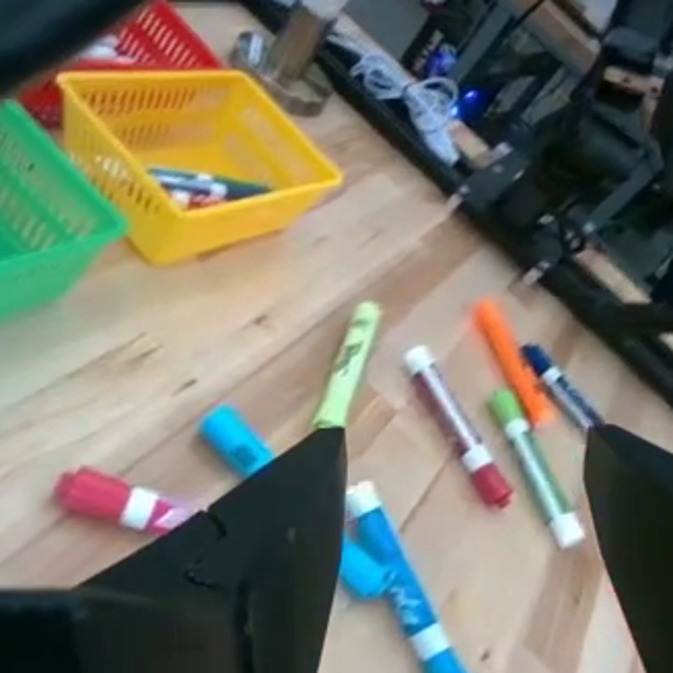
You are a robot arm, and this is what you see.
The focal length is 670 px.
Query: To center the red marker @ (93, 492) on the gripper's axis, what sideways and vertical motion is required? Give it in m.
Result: left by 0.14 and down by 0.10
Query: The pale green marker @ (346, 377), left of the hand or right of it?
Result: left
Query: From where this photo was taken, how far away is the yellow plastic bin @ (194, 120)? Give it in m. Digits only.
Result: 0.47
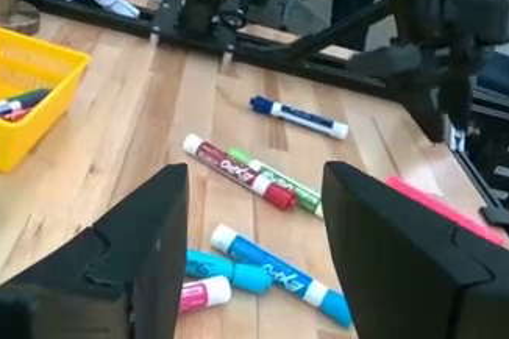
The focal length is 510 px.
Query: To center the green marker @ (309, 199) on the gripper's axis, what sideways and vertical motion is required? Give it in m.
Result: right by 0.08 and down by 0.19
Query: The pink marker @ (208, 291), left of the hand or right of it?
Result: left
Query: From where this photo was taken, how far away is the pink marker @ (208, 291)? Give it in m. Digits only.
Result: 0.34
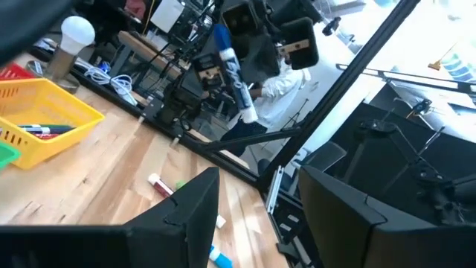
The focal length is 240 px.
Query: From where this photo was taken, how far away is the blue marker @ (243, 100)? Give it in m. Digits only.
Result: 0.29
